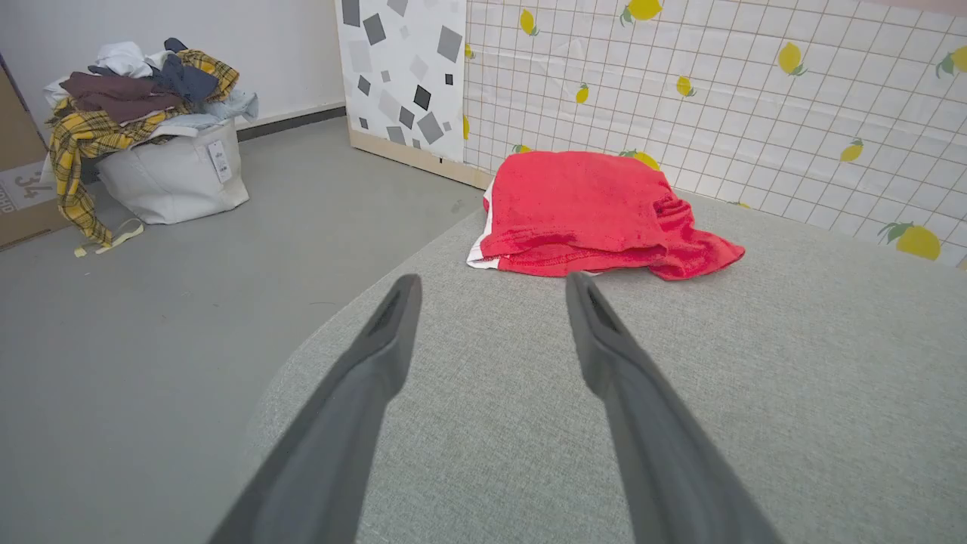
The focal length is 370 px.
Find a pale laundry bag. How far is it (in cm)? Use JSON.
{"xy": [173, 173], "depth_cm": 93.4}
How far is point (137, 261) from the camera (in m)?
0.897
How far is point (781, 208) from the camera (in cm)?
79.2
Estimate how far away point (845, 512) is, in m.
0.171
